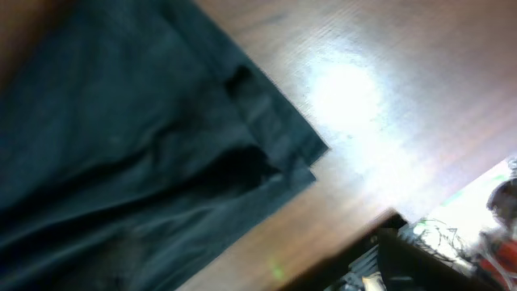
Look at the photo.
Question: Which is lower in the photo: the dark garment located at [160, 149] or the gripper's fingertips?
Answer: In the photo, the gripper's fingertips appear lower than the dark garment located at [160, 149].

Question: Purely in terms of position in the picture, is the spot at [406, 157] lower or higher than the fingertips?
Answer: In the picture, the spot at [406, 157] appears higher than the fingertips.

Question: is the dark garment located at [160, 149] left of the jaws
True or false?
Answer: true

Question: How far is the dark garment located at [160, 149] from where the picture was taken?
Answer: It's 0.201 m away.

